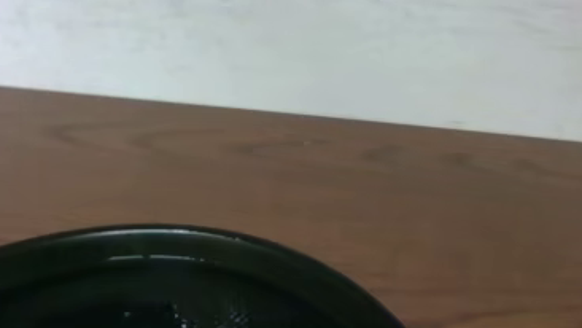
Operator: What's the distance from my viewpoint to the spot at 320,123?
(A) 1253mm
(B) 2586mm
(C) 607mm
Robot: C
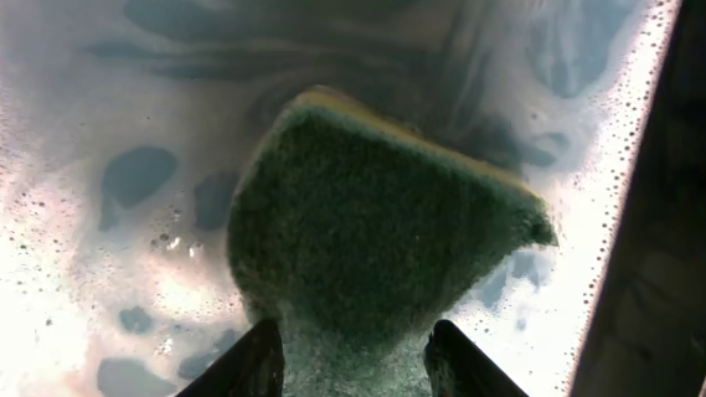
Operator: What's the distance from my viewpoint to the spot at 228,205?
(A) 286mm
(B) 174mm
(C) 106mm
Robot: C
